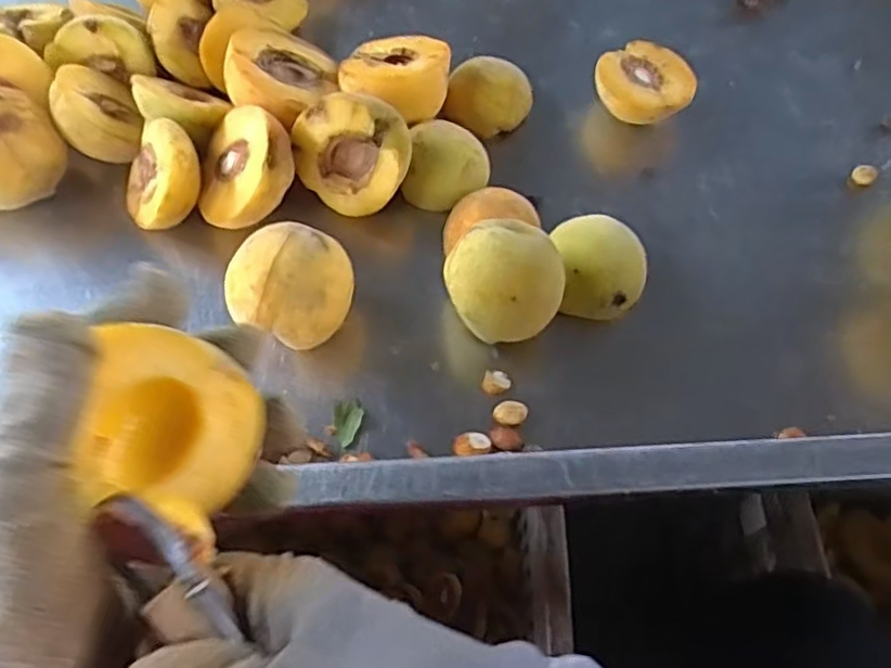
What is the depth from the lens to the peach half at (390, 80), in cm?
46.1
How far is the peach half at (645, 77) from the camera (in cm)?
49.2
